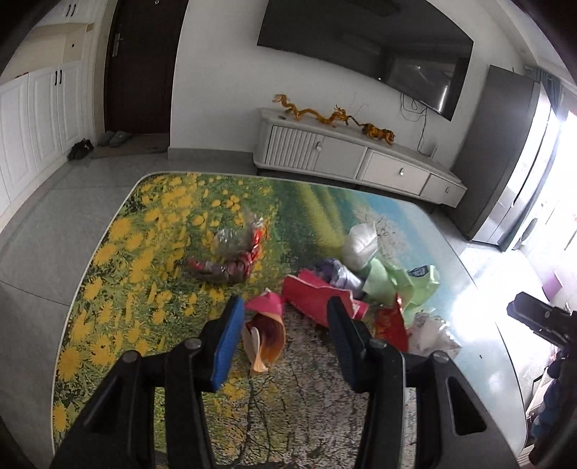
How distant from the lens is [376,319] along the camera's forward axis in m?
0.209

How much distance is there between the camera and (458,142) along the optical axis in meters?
1.468

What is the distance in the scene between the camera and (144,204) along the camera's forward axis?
0.858 ft

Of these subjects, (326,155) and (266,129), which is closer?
(266,129)

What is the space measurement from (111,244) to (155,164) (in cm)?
136.6

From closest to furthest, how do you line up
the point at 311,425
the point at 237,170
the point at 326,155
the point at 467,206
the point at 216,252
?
the point at 311,425
the point at 216,252
the point at 326,155
the point at 237,170
the point at 467,206

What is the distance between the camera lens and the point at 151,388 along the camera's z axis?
0.059 meters

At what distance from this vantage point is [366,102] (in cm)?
121.0

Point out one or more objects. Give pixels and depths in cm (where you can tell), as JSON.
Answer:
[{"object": "clear wrapper", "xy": [231, 253]}, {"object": "table", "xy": [108, 289], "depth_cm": 16.4}, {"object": "pink-orange wrapper", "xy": [267, 332], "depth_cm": 15.7}]

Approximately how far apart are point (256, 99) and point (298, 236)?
124.1cm

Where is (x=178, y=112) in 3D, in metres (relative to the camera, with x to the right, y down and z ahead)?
(-0.693, -0.845, 1.129)

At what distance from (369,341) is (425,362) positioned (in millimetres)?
26

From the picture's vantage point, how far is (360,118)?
1287 millimetres

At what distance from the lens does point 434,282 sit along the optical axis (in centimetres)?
20.8

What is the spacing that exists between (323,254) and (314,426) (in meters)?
0.190

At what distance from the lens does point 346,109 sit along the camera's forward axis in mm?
1238

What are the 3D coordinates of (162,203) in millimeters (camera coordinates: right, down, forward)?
(-171, -56, 271)

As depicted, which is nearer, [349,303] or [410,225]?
[349,303]
